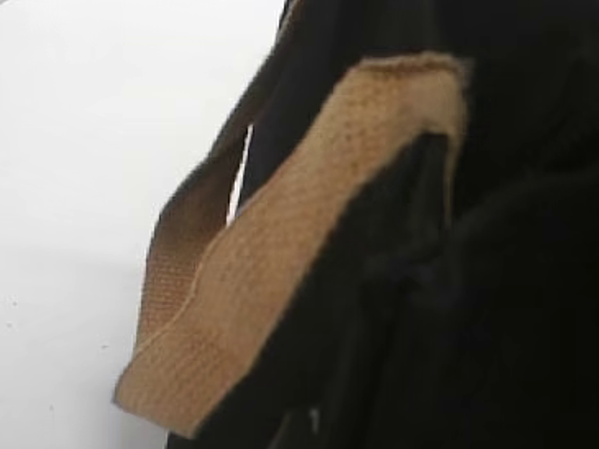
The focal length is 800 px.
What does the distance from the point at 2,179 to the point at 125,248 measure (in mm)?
89

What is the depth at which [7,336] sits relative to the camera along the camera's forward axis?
0.326 metres

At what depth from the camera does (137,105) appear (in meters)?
0.507

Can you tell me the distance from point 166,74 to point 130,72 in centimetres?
2.3

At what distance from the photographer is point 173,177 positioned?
1.437 ft

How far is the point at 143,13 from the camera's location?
0.642m

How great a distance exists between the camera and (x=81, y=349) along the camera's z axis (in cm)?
32.2

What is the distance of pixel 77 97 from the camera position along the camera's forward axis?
0.509m

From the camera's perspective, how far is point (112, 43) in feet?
1.924

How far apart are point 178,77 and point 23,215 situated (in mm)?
185

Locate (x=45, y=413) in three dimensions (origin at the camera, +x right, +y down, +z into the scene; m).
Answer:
(-0.091, 0.068, 0.293)

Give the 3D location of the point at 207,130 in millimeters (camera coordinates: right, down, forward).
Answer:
(-55, -56, 488)

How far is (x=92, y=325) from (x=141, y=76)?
25.3 centimetres

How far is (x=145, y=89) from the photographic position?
20.81 inches

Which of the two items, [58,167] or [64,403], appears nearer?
[64,403]

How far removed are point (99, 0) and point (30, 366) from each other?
420mm

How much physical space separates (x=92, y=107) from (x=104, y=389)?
9.51 inches

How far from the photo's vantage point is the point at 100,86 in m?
0.526

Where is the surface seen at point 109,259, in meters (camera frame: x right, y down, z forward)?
(-0.087, 0.016, 0.373)
